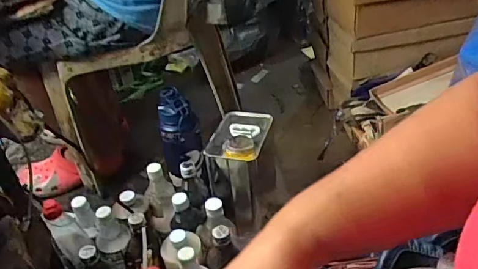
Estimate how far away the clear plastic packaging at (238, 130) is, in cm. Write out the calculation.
Edges: (203, 153), (273, 117)
Physical span: about 16.0 cm
Span in pixels = sqrt((273 - 203)^2 + (153 - 117)^2) = 79 px
Focal length: about 450 px
Depth = focal length * physical span / span in pixels = 450 * 16.0 / 79 = 91.1 cm
